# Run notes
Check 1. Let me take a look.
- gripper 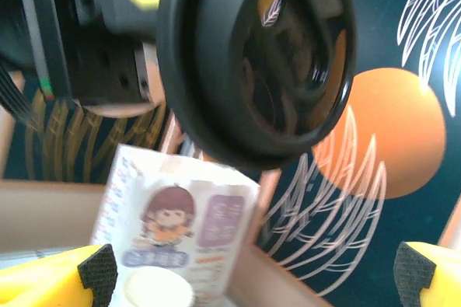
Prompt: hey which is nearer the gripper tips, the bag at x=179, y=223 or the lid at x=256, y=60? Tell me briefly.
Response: The lid is the nearer one.

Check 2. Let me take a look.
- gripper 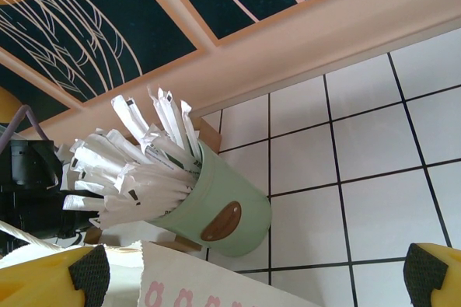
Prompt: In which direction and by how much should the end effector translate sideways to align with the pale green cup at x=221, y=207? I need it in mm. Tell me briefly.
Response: About 32 millimeters to the left, I think.

